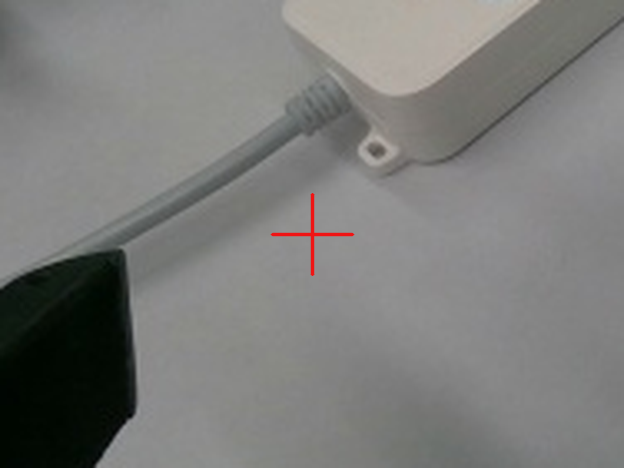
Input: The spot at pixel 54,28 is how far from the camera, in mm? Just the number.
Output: 333
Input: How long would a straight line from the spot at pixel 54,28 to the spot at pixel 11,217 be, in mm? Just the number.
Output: 111
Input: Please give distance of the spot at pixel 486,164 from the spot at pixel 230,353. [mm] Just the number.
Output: 84
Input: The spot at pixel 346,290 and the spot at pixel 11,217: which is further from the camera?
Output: spot at pixel 11,217
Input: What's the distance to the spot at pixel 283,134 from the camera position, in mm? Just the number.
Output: 206
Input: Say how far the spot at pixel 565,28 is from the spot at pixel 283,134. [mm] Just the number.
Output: 84
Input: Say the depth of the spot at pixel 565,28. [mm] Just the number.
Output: 190
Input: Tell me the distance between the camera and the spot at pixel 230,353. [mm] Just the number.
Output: 192
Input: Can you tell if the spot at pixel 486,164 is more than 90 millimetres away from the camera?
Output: Yes.
